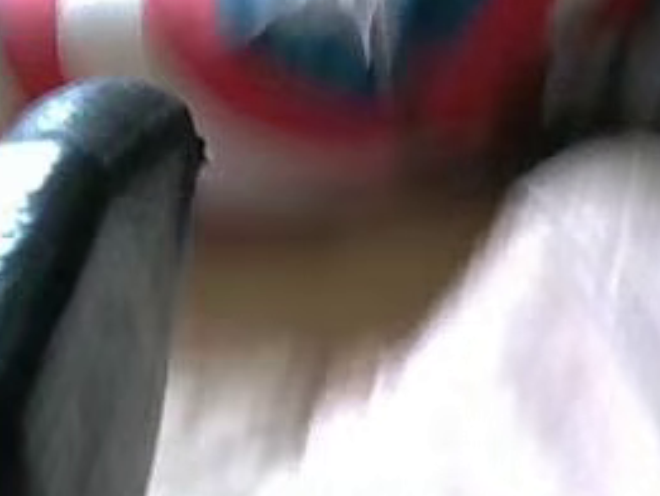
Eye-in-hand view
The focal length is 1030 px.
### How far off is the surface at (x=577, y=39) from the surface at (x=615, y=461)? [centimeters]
34.5 cm

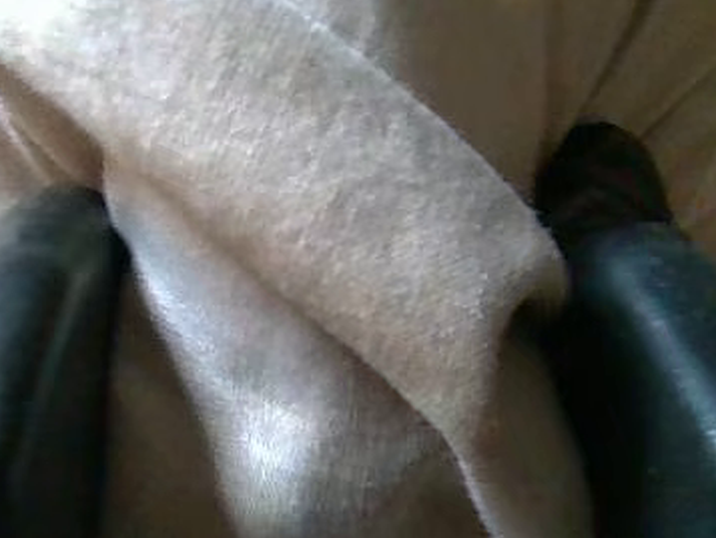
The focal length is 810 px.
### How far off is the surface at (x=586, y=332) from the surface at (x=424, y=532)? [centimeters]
2.2 cm

